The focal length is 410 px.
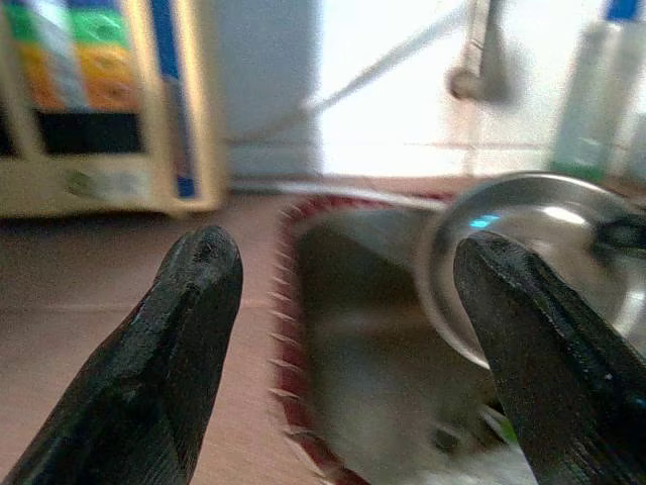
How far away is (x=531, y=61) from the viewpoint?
1.544 ft

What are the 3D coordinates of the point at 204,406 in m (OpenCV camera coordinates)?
(-0.023, 0.031, 0.078)

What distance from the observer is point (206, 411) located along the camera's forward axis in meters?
0.079

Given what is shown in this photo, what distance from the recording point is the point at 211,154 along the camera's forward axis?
1.057 feet

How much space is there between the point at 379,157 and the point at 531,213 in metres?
0.227

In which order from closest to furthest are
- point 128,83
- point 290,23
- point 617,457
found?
point 617,457
point 128,83
point 290,23

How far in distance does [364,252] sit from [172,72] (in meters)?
0.260

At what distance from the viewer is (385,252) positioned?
45.8 cm

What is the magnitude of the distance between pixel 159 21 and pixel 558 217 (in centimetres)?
31.2

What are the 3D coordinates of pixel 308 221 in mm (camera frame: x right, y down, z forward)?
(-18, -21, 408)

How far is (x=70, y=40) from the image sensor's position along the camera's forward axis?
266mm

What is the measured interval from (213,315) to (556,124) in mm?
521

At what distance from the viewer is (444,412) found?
0.375 m

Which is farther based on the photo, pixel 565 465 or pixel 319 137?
pixel 319 137

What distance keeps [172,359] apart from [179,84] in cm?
27.4

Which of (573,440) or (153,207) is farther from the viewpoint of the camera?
(153,207)

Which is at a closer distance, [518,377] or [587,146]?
[518,377]

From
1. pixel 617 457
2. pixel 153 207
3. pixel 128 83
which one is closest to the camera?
pixel 617 457

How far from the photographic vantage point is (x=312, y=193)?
1.429 feet

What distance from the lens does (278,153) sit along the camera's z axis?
0.482 metres

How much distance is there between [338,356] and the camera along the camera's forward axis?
42.6cm

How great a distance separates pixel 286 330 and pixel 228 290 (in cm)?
15.0

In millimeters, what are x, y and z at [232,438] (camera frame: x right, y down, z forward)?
(-38, 80, 168)
